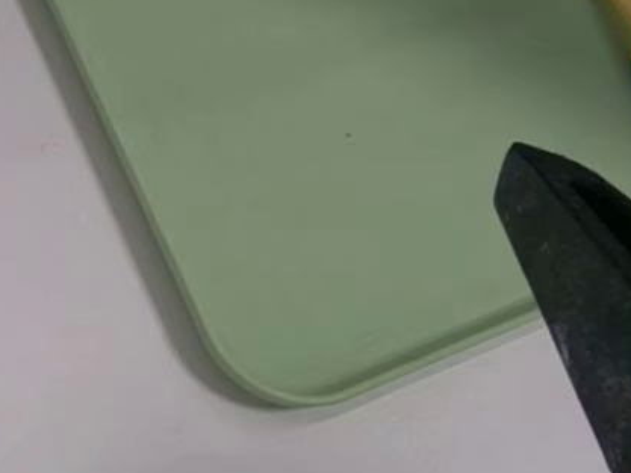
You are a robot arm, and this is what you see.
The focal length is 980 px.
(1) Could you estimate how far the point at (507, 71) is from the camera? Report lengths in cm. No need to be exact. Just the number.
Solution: 41
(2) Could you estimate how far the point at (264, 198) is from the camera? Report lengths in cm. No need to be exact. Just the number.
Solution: 35
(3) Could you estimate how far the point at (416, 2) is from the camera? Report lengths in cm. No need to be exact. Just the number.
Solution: 41
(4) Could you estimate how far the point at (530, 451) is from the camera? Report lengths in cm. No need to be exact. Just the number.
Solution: 35
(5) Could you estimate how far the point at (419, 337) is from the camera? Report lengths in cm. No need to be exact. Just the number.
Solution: 35
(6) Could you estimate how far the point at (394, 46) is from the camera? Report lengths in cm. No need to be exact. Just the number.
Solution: 39
